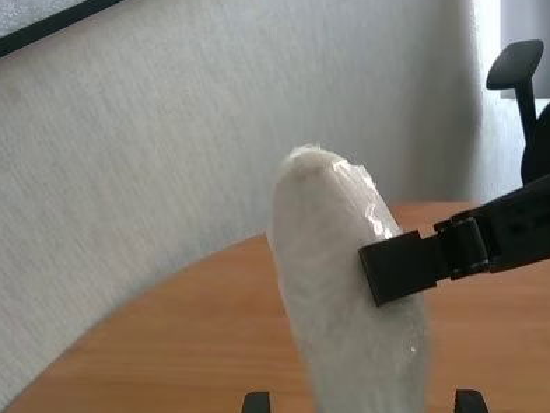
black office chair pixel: [515, 70]
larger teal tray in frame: no
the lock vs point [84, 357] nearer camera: no lock visible
